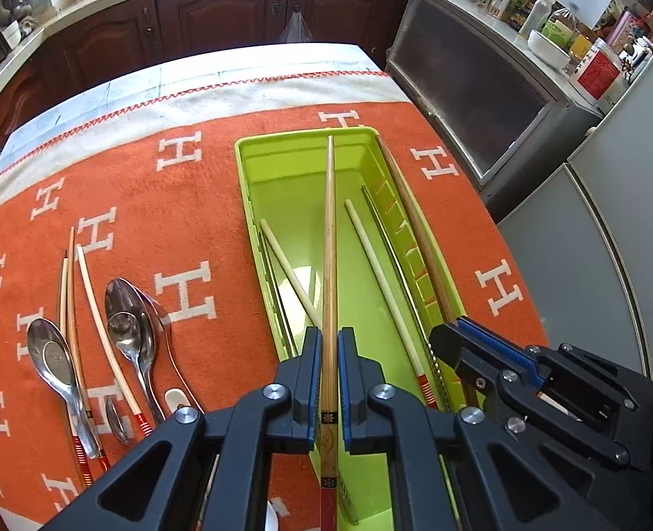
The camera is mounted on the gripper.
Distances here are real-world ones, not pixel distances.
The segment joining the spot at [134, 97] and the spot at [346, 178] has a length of 31.3 cm.
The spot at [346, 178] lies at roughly 25.4 cm from the camera.
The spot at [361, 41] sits 74.7 cm from the camera.
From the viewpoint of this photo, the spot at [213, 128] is 25.9 cm away.
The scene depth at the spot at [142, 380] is 15.8 cm.
